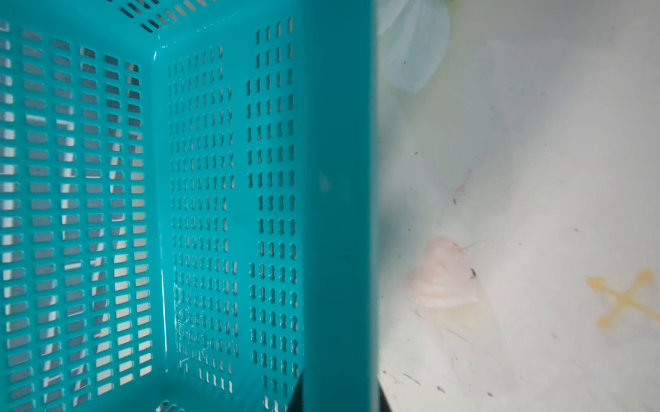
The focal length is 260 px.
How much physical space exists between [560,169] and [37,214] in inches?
10.11

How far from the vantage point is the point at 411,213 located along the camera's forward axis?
0.138 metres

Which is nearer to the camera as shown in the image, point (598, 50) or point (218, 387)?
point (598, 50)

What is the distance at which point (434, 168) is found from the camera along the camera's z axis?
131 millimetres

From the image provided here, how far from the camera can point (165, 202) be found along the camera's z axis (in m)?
0.190

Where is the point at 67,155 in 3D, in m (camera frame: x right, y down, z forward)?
(-0.154, -0.028, 0.153)

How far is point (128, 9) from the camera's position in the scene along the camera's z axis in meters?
0.157

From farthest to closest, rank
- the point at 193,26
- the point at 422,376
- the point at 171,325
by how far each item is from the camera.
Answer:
the point at 171,325 > the point at 193,26 > the point at 422,376

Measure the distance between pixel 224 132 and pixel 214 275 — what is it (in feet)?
0.287

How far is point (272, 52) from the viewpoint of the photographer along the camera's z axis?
0.145 metres

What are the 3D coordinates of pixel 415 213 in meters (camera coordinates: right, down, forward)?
(0.046, 0.004, 0.137)

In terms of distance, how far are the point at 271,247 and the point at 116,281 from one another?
11.1 cm

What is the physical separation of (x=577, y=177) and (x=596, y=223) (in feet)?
0.060

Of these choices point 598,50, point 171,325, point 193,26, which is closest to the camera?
point 598,50

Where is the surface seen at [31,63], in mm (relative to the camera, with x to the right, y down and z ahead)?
(-159, -71, 140)

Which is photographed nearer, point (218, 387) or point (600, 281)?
point (600, 281)

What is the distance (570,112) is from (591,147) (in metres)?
0.015

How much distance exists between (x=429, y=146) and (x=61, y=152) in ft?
0.676

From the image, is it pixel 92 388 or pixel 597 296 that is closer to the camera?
pixel 597 296

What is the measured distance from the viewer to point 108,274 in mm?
167

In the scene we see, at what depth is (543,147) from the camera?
107mm

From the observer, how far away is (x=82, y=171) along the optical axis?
15.7cm

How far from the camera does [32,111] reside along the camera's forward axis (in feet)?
0.460
